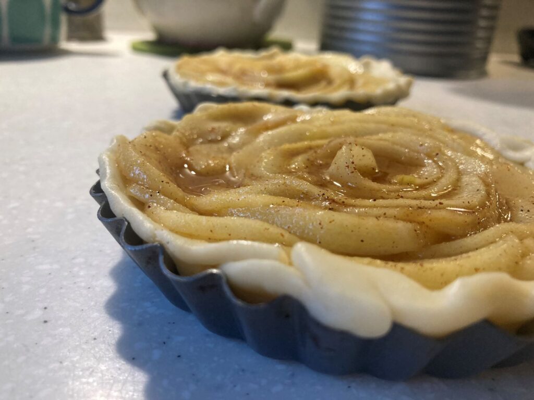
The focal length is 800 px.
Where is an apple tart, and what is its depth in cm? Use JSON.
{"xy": [286, 78], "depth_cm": 40.9}
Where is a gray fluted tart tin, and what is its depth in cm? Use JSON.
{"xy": [203, 97], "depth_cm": 37.3}
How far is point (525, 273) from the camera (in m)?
0.238
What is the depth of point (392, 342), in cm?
22.8
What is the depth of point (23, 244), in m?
0.277
